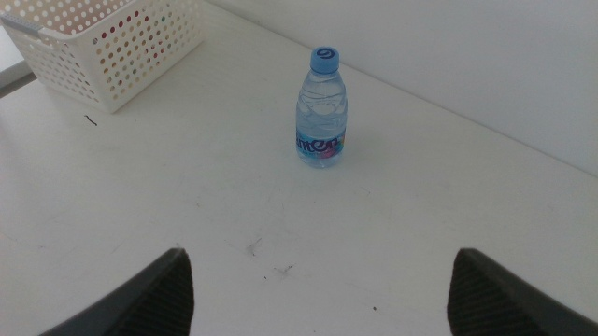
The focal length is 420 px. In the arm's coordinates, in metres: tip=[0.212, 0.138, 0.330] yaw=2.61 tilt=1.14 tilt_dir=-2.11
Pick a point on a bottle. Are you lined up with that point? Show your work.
Bottle: at (320, 115)
Where the gripper would land if lowered vertically: below the image
Gap right in the image ≈ 0.023 m
Gap up in the image ≈ 0.335 m
Image right, in the arm's axes = (cos(yaw), sin(yaw)) = (cos(2.61), sin(2.61)) = (-0.862, 0.507)
Image up, in the arm's axes = (-sin(yaw), cos(yaw)) = (-0.507, -0.862)
Move = gap right × image right + gap up × image up = 0.023 × (-0.862, 0.507) + 0.335 × (-0.507, -0.862) = (-0.190, -0.277) m
New position = tip + move = (0.212, 0.138) + (-0.190, -0.277) = (0.022, -0.139) m
Length of the move = √((-0.190)² + (-0.277)²) = 0.336 m
Lined up (within 0.02 m)? 0.336 ≥ 0.02, so no
